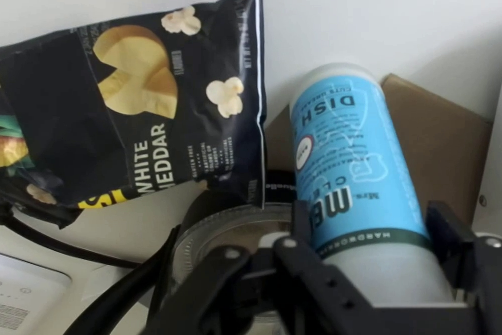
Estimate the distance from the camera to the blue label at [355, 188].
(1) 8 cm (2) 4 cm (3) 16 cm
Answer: 3
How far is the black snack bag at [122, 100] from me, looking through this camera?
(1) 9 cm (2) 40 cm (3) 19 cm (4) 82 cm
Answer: 3
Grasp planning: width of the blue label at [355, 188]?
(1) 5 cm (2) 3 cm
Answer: 1
